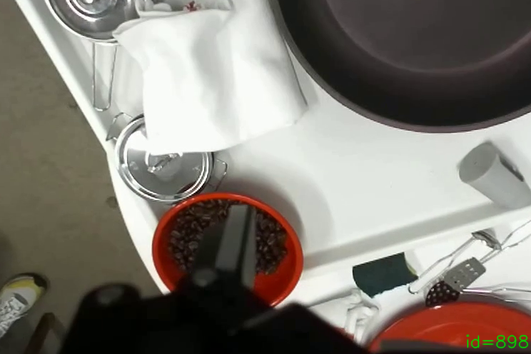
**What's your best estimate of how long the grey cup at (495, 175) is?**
approximately 7.6 centimeters

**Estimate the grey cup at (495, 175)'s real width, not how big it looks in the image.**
approximately 4.4 centimeters

